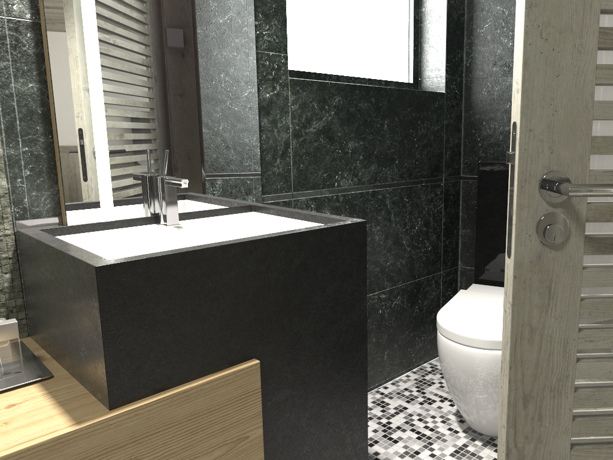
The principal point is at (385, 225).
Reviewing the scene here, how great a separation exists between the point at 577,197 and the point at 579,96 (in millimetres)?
190

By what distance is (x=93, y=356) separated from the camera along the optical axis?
1161 millimetres

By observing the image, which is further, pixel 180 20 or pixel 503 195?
pixel 503 195

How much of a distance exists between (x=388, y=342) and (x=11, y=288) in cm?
173

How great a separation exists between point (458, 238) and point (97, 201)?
6.67 ft

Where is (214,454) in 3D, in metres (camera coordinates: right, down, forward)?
(-0.43, 0.57, 1.32)

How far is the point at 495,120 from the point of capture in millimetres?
2953

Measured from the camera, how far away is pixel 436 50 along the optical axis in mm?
2884

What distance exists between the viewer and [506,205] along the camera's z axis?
109 inches

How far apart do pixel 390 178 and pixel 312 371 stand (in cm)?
129

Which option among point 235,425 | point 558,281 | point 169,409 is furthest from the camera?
point 235,425

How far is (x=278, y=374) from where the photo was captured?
4.81ft

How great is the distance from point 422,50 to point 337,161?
3.31 ft

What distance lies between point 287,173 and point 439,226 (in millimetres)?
1113

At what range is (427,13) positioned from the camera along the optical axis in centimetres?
289

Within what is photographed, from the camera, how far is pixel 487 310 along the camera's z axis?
2355 mm

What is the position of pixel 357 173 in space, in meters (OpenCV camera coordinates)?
(-0.13, -0.25, 2.46)

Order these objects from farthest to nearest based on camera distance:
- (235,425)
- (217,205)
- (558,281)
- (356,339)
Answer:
(217,205) > (356,339) > (235,425) > (558,281)

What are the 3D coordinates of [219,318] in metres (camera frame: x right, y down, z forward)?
(-0.41, 0.23, 1.31)

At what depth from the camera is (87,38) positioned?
1.52m

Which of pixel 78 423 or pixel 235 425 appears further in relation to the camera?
pixel 235 425

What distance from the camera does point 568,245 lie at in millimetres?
1028

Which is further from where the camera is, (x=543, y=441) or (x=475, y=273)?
(x=475, y=273)
